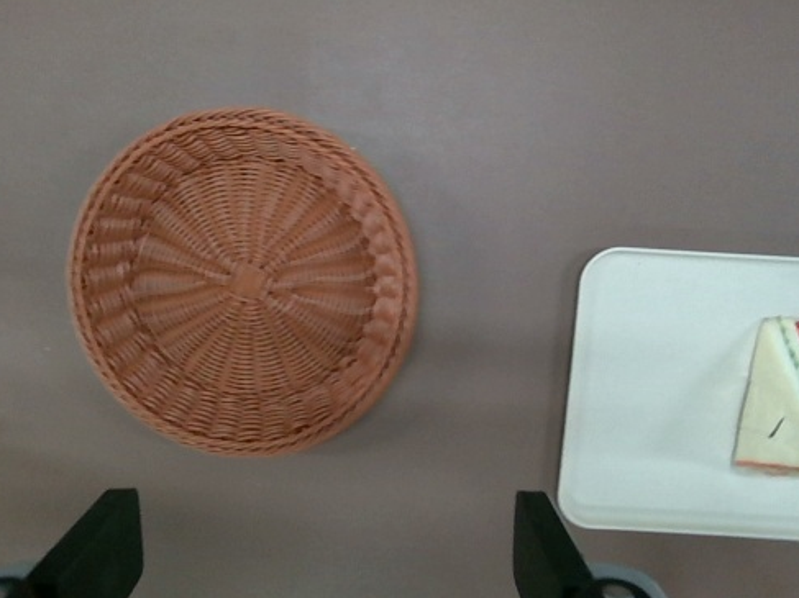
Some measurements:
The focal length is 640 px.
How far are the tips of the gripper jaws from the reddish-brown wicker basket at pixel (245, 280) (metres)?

0.425

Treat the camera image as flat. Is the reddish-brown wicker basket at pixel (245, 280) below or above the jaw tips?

above

